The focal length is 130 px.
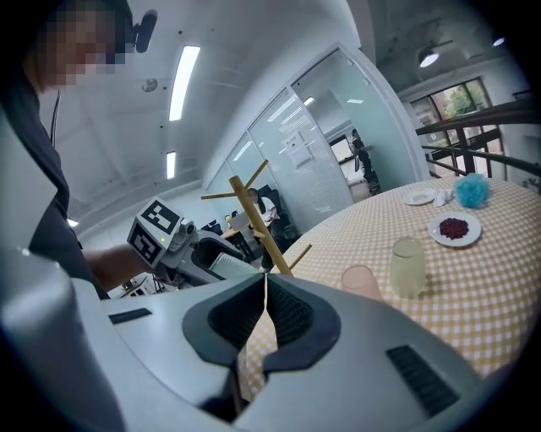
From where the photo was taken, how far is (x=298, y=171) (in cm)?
200.9

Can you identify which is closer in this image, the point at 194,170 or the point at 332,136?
the point at 332,136

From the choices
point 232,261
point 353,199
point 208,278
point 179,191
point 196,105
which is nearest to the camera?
point 208,278

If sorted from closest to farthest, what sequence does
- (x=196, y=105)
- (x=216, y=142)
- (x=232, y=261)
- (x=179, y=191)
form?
1. (x=232, y=261)
2. (x=196, y=105)
3. (x=216, y=142)
4. (x=179, y=191)

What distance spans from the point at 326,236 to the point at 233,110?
2.951 m

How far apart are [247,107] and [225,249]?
8.882ft

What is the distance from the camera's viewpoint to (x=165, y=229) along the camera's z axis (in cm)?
15.8

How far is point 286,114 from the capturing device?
1672 millimetres

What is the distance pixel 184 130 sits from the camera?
2.580 meters

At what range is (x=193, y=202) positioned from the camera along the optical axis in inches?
170.95

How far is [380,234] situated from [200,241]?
20.18 inches

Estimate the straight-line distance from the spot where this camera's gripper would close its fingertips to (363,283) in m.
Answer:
0.171

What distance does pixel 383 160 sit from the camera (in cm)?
150.1

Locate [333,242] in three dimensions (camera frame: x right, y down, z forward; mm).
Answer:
(257, 119, 463)

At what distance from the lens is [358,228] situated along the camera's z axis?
44.8 centimetres

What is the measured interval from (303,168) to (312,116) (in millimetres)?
778

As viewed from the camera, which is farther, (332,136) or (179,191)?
(179,191)

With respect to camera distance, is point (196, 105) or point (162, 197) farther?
point (162, 197)

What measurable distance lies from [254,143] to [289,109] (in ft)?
3.139

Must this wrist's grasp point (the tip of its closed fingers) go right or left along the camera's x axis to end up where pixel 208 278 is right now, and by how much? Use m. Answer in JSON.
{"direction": "left", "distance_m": 0.086}

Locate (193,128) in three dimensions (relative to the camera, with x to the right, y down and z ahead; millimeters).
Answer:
(-1947, -2180, 2680)

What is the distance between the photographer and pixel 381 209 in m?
0.458

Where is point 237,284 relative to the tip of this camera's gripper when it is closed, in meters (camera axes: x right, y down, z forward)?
(-0.015, -0.001, -0.023)

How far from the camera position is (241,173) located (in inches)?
115.36

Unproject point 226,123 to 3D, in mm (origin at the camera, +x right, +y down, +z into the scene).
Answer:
(-933, -2015, 2474)

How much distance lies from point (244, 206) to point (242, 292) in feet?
0.555

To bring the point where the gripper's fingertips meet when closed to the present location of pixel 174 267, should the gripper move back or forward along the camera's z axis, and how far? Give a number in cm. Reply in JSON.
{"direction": "forward", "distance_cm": 5.1}
